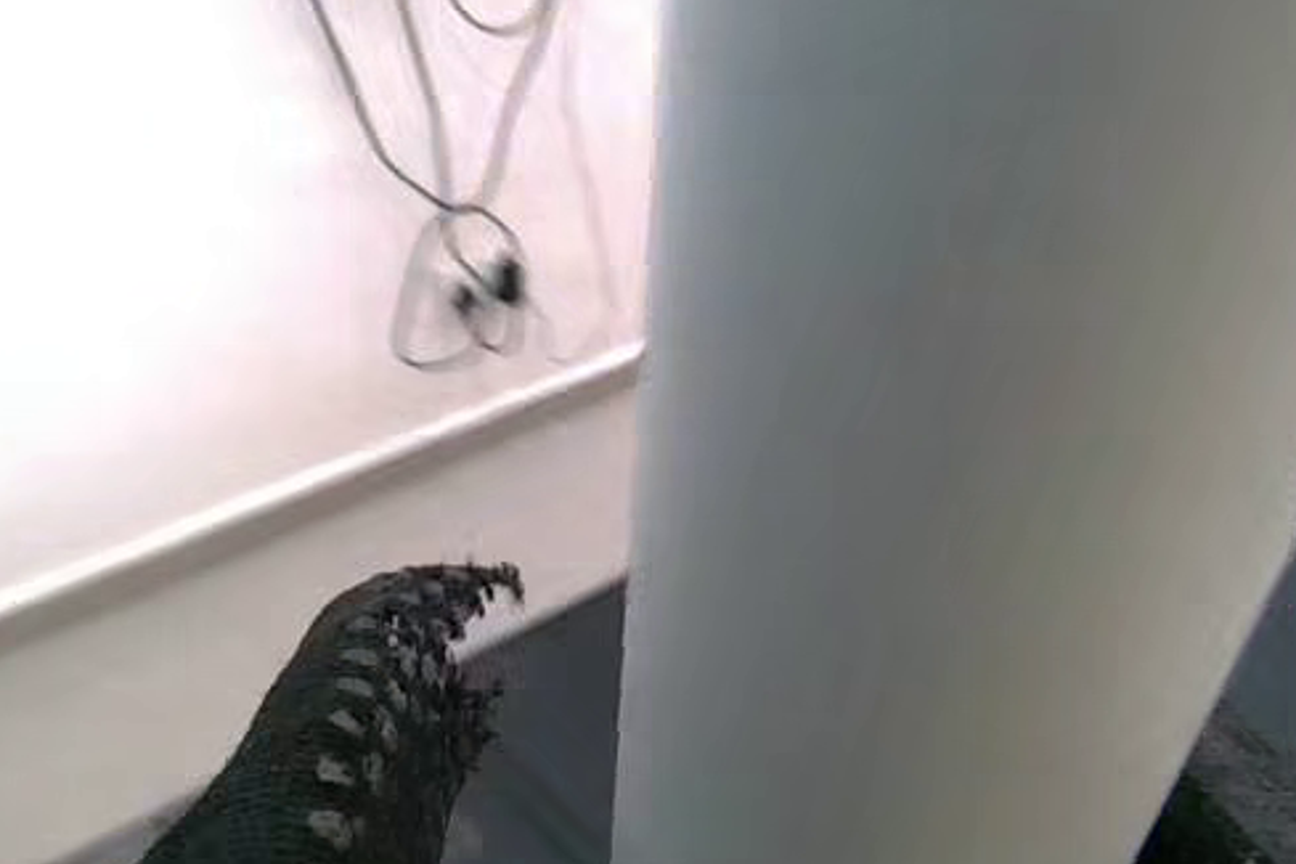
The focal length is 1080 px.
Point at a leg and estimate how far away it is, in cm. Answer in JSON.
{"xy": [952, 539], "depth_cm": 5.2}
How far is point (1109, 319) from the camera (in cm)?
4.7
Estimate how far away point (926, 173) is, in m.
0.046
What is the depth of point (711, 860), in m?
0.065
